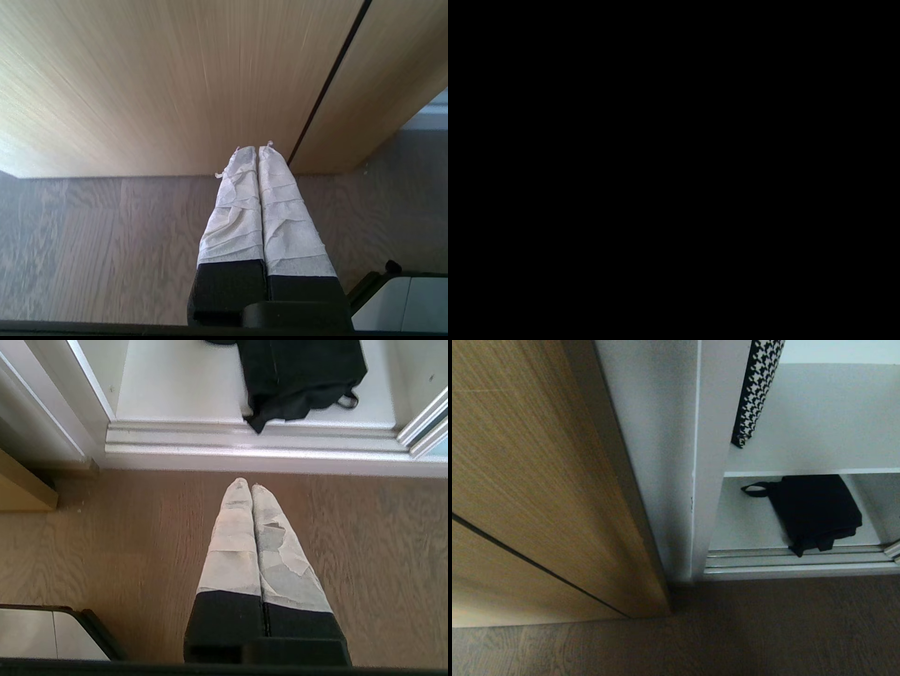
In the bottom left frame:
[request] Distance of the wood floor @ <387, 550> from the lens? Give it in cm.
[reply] It's 69.5cm away.
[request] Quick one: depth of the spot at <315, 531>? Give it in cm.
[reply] It's 70.5cm away.
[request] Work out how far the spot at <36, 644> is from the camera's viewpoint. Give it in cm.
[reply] Maybe 39.2cm.
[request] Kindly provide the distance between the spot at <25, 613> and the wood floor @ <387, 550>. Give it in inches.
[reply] 28.0in
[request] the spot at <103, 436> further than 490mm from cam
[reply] Yes.
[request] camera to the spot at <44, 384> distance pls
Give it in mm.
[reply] It's roughly 484mm from the lens.
